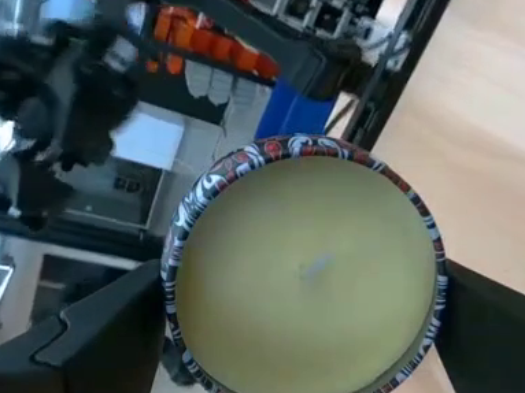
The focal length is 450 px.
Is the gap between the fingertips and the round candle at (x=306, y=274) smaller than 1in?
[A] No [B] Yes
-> [B]
